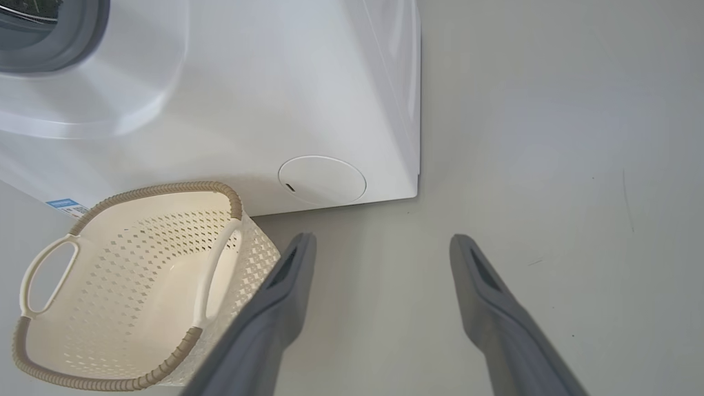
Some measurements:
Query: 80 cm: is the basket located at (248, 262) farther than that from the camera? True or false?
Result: False
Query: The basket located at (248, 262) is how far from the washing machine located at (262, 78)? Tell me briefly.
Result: Just about 19.5 cm.
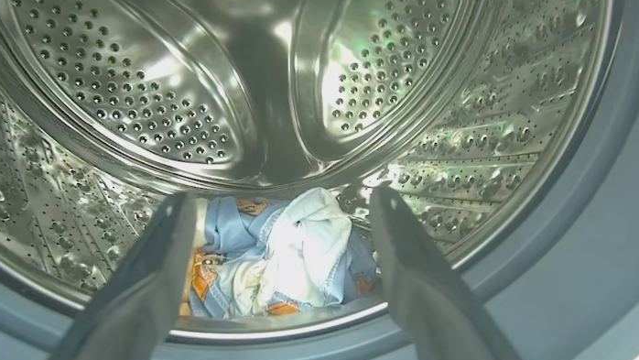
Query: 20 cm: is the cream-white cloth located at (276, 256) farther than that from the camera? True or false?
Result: True
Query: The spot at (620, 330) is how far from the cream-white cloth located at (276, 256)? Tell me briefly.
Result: Just about 18.2 cm.
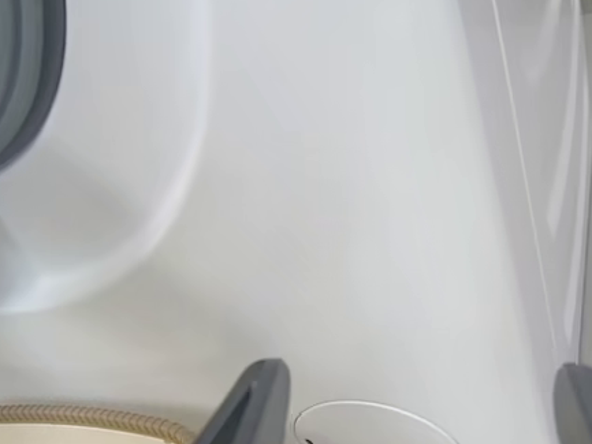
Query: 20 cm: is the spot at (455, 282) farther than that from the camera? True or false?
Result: True
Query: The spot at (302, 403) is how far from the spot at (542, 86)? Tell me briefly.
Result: Just about 21.9 cm.
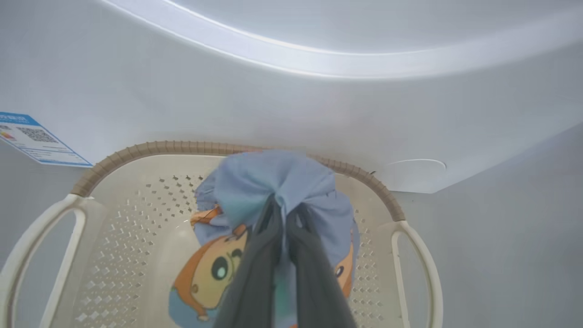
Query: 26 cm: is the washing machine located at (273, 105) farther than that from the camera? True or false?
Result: False
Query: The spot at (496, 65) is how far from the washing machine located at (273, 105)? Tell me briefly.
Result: Just about 18.5 cm.
